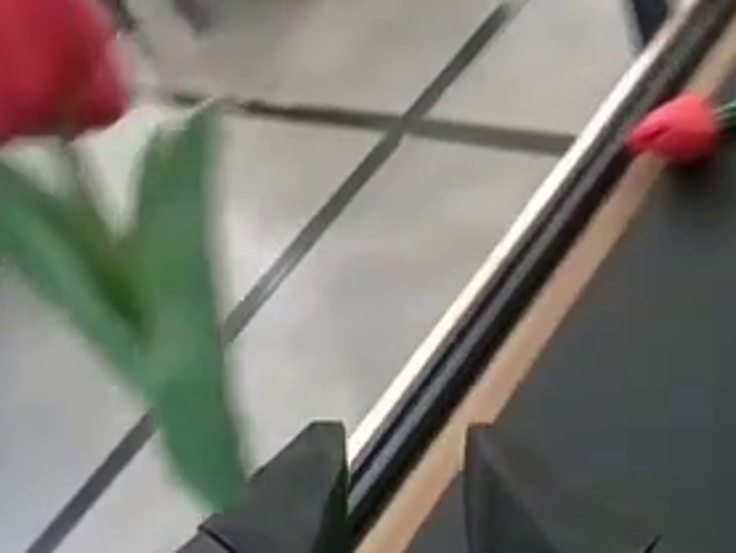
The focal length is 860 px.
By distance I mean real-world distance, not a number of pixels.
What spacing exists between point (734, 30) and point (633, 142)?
130mm

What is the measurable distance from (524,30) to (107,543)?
1.718 metres

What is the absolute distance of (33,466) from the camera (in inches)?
82.64

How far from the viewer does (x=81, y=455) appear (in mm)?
2041

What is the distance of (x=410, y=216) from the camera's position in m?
2.097

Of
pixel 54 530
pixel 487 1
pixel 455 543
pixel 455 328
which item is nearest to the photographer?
pixel 455 543

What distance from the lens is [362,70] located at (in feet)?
8.909

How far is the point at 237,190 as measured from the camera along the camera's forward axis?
8.419ft

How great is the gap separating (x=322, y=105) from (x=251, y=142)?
25.6 centimetres

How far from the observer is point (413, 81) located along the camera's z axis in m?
2.521

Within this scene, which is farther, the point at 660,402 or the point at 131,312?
the point at 660,402

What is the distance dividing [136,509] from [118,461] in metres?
0.173

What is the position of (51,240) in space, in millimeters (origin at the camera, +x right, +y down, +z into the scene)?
(-59, -7, 158)

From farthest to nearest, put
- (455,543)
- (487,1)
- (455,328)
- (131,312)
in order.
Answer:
(487,1)
(455,328)
(455,543)
(131,312)

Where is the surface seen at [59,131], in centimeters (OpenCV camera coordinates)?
(-5.6, -2.6, 15.6)

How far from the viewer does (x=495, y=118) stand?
7.273ft

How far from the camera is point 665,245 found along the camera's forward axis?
44.9 centimetres

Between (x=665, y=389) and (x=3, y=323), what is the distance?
8.584ft

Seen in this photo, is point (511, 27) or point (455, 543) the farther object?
point (511, 27)

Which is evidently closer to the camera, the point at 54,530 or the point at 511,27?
the point at 54,530

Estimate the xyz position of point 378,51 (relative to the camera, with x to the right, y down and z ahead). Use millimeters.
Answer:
(30, -701, 2740)

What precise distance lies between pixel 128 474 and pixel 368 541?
5.388 feet

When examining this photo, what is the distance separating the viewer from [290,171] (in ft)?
8.203
